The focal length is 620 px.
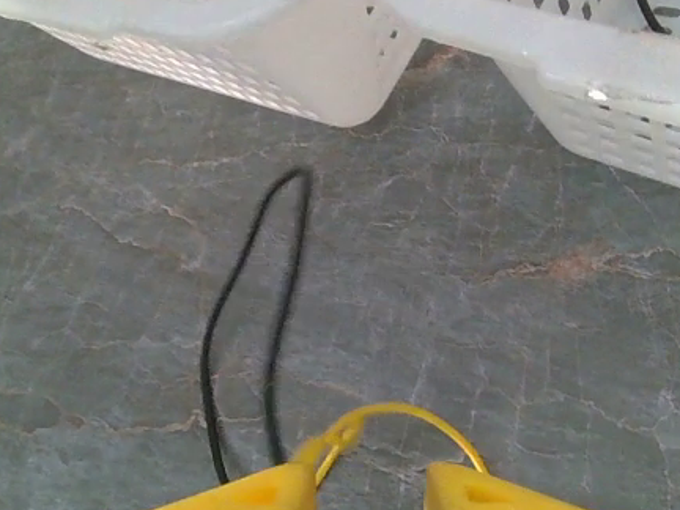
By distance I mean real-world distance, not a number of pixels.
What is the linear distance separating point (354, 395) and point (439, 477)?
139mm

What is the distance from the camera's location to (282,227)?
26.2 cm

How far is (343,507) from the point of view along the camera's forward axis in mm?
205

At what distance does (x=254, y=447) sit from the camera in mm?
226

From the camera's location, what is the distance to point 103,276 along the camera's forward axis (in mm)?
288

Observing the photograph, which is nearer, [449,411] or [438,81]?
[449,411]

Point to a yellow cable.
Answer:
(397, 408)

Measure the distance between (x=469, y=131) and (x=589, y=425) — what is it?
0.400 feet

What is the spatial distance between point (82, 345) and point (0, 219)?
0.10 meters

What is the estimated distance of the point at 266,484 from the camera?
8.3 centimetres

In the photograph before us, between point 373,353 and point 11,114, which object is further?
point 11,114

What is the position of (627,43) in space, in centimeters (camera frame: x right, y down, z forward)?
(5.5, -4.1, 11.5)

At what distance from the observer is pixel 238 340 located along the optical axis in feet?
0.81

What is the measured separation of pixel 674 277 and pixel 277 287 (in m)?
0.15

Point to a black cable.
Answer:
(287, 301)

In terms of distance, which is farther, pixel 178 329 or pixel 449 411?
pixel 178 329

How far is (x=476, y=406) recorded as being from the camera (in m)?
0.20

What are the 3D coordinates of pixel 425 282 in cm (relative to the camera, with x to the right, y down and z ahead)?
(3.2, 1.0, 22.8)

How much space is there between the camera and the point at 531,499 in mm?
76
